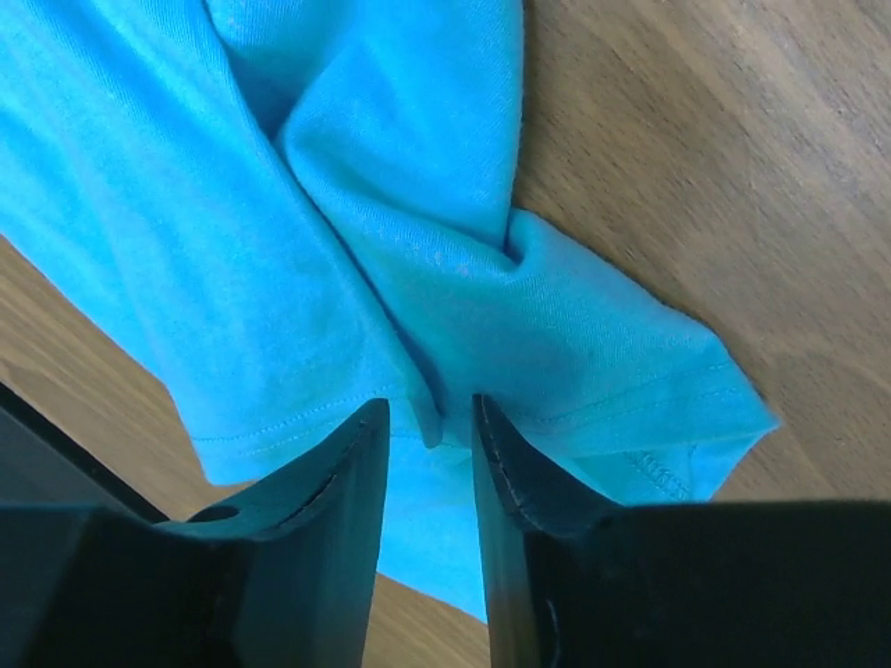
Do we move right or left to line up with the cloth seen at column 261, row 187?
Left
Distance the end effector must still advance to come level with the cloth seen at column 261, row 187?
3.0 centimetres
